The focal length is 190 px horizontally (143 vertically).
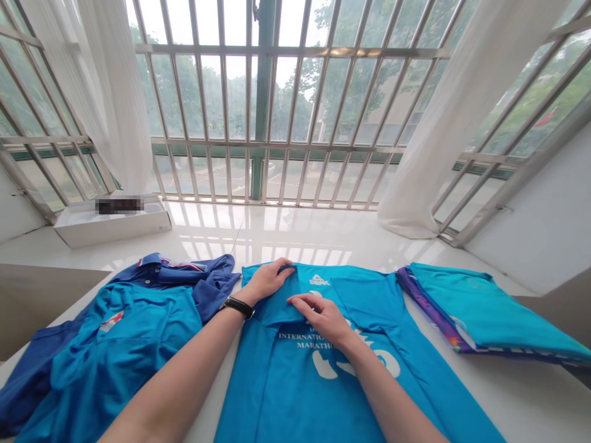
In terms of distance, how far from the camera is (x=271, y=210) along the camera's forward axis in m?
1.181

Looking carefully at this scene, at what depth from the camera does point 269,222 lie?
49.27 inches

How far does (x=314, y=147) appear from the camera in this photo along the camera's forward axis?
963 mm

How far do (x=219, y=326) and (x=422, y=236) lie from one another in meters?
0.968

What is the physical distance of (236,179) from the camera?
251.6 cm

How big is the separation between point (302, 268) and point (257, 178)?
2.517ft

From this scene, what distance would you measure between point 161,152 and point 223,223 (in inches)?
25.26

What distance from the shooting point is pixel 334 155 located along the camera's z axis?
3.304ft

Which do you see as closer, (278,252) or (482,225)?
(482,225)

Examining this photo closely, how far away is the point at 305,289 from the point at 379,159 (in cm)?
97.0

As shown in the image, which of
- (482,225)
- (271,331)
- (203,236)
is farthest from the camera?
(203,236)

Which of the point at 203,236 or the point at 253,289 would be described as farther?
the point at 203,236

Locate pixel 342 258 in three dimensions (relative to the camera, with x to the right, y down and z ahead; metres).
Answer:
(0.333, 0.355, 1.506)

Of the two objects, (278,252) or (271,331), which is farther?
(278,252)

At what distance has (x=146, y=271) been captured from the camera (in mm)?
415

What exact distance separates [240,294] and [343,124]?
3.393 ft

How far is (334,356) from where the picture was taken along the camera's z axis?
0.343 metres

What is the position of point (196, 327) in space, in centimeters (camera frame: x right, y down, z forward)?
(-17.4, 24.5, 31.3)

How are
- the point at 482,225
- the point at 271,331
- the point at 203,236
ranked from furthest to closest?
the point at 203,236, the point at 482,225, the point at 271,331

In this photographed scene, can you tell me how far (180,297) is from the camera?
36.3 centimetres

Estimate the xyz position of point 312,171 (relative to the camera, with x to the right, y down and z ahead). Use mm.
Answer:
(84, -347, 1056)

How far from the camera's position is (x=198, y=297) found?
35.7 cm

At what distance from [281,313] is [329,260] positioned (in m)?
1.172
